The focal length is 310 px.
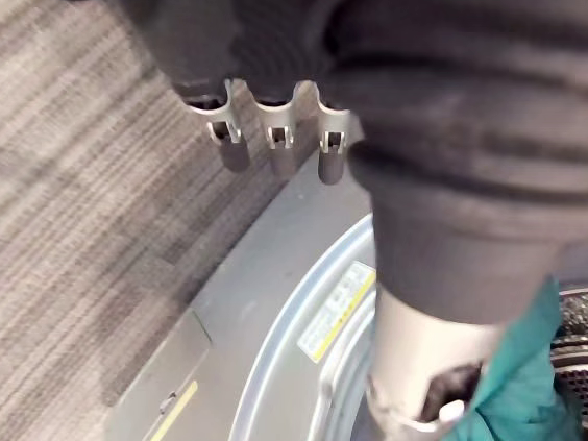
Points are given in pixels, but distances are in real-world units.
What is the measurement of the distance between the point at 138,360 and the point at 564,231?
1.651 feet

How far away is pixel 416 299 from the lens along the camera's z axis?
0.239ft

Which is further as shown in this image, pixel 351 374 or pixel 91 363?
pixel 91 363

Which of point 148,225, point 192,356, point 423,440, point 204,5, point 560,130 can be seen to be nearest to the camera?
point 560,130

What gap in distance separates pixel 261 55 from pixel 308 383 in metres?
0.216

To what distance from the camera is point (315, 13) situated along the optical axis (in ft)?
0.172

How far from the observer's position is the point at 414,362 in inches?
3.25

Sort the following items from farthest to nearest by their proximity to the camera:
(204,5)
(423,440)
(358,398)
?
(358,398) > (423,440) > (204,5)

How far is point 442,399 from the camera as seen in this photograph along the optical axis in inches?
3.58

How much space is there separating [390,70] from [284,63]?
27 mm

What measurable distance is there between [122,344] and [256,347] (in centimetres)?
25.6

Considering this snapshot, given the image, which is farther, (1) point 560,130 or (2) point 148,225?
(2) point 148,225

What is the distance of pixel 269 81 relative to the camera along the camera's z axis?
0.079 m

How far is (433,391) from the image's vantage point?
89mm

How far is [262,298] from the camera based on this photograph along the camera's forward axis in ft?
0.989

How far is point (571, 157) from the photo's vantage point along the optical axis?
0.049 m

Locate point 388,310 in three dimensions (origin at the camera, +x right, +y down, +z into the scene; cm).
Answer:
(2.5, 2.3, 8.0)

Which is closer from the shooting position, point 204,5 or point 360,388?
point 204,5

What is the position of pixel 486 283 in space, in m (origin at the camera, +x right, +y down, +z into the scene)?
(0.044, 0.014, 0.068)

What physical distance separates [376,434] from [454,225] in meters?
0.092

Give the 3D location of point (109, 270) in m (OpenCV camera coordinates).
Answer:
(-0.223, 0.061, 0.402)

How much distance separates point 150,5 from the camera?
0.224ft

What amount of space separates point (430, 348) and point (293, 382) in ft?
0.589
